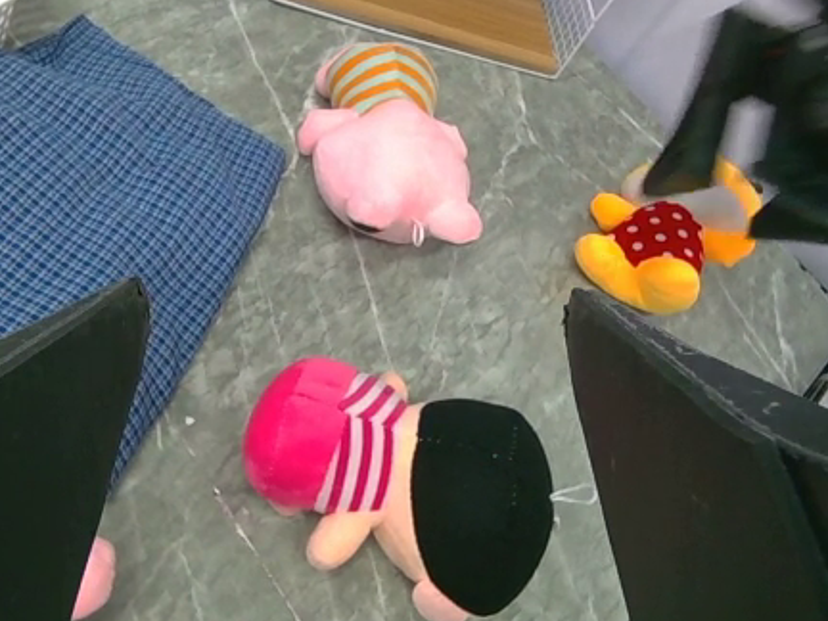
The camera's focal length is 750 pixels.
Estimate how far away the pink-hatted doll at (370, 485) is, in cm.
40.1
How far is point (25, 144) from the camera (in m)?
0.44
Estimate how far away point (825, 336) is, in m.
0.70
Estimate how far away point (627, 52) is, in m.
0.85
